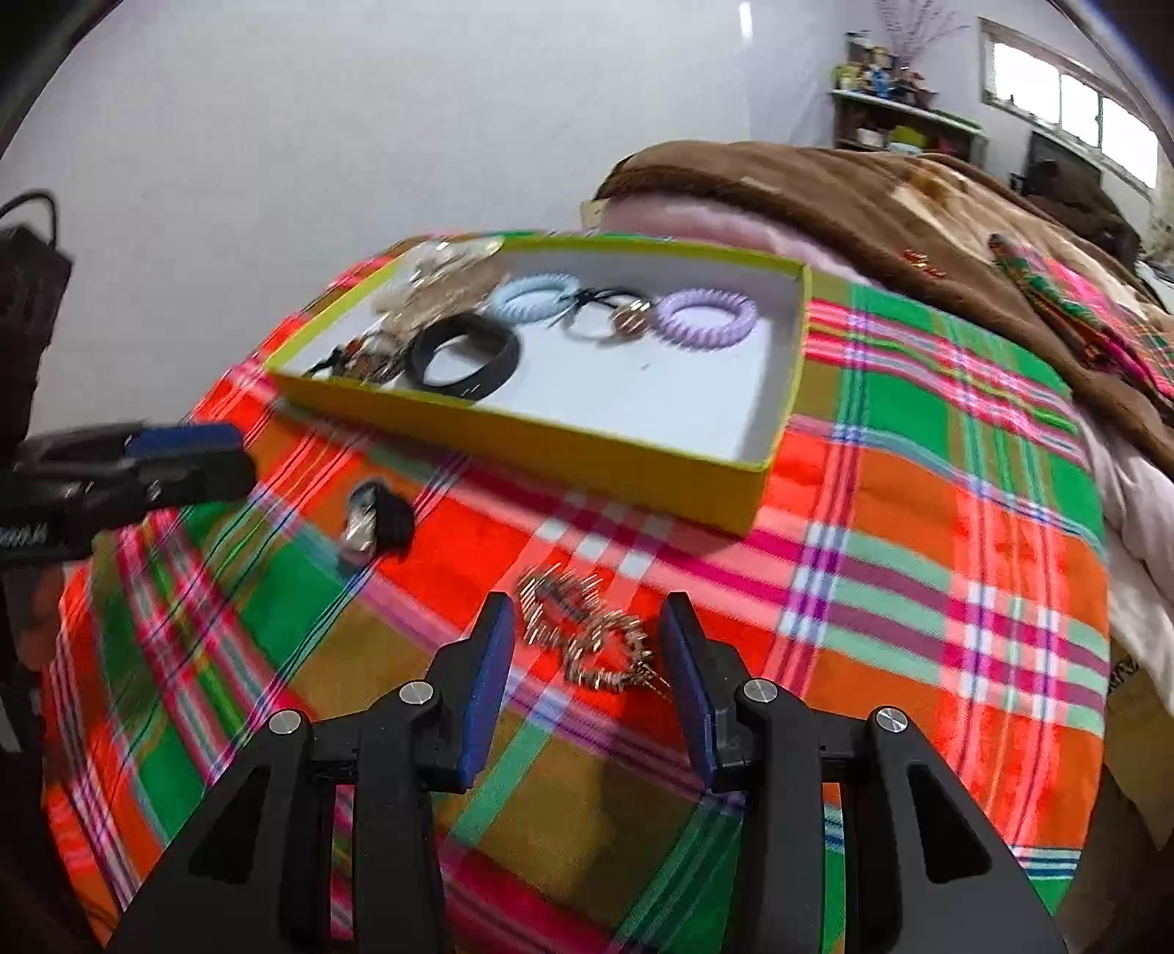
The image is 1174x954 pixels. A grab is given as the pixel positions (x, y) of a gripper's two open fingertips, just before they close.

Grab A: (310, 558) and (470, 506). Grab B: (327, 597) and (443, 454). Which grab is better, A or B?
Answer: A

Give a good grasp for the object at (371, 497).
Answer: [[327, 577], [430, 485]]

